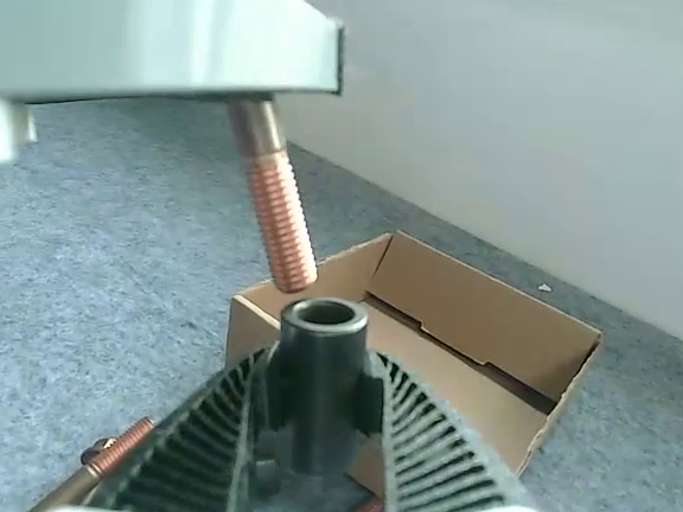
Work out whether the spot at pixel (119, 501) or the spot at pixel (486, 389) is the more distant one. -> Farther: the spot at pixel (486, 389)
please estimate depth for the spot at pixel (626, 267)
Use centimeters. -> Depth: 43.9 cm.
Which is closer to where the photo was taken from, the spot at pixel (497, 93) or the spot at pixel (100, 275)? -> The spot at pixel (100, 275) is the nearer one.
